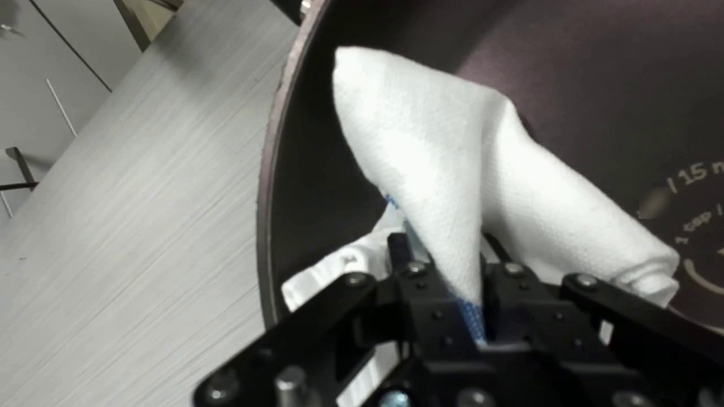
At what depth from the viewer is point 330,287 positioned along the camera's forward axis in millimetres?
117

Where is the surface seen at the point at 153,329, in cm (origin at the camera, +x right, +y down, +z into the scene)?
(-13.2, 7.9, 26.2)

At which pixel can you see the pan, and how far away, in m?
(571,74), 0.161 m

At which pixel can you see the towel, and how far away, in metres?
(419, 124), 0.131 metres

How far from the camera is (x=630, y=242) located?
0.131 metres

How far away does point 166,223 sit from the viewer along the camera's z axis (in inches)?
10.13

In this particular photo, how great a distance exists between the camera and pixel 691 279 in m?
0.147

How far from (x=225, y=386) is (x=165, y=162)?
21.0 centimetres

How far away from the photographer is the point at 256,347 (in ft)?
0.305

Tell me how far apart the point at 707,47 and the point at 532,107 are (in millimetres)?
58

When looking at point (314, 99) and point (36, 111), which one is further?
point (36, 111)

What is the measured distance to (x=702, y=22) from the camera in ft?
0.468

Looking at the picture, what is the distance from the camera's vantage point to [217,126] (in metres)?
0.241

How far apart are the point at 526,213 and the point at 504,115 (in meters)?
0.037

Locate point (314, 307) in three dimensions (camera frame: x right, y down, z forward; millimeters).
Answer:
(-12, 27, 107)

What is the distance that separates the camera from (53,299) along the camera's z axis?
0.989 feet

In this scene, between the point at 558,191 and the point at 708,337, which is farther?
the point at 558,191

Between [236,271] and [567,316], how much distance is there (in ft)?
0.596

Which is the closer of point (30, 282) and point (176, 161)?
point (176, 161)
